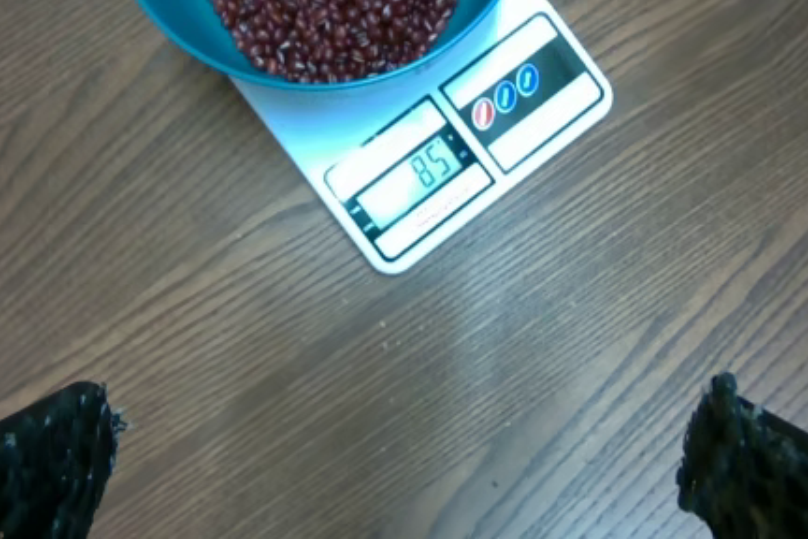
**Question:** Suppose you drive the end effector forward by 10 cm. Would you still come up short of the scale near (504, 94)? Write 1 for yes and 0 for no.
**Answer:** 1

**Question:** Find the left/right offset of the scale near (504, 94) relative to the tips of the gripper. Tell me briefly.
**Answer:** About 4.7 cm right, I think.

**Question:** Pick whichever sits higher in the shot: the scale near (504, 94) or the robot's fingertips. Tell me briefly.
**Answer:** The scale near (504, 94) is higher in the shot.

